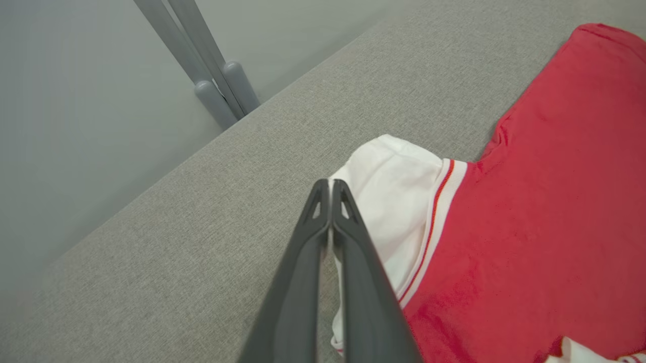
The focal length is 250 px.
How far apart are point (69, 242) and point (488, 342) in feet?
2.40

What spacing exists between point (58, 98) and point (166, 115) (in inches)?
6.31

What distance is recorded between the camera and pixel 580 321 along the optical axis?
0.16 metres

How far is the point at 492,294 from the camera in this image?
17.1cm

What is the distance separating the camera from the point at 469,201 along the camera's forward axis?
20.1 cm

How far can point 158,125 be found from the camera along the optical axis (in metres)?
0.48

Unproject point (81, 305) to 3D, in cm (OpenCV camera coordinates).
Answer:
(-20.4, 11.2, 19.5)

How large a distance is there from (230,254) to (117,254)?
110mm

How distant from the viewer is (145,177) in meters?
0.53

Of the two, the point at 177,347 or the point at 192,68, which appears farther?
the point at 192,68

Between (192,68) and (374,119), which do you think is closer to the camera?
(374,119)

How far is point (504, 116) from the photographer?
235 millimetres

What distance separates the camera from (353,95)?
272 mm

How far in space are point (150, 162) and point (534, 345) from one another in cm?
64.4

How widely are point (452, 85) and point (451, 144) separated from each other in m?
0.08

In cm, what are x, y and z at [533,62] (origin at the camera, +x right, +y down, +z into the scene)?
(24.0, -12.6, 26.9)

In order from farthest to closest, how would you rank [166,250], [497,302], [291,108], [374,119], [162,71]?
[162,71], [291,108], [374,119], [166,250], [497,302]

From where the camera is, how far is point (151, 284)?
19.5cm

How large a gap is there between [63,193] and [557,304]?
0.70 metres

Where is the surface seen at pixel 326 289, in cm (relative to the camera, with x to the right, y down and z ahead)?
(0.3, 8.3, 17.6)

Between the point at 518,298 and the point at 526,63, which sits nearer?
the point at 518,298

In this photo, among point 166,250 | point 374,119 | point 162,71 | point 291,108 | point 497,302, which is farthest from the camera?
point 162,71

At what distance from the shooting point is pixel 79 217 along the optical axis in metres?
0.48
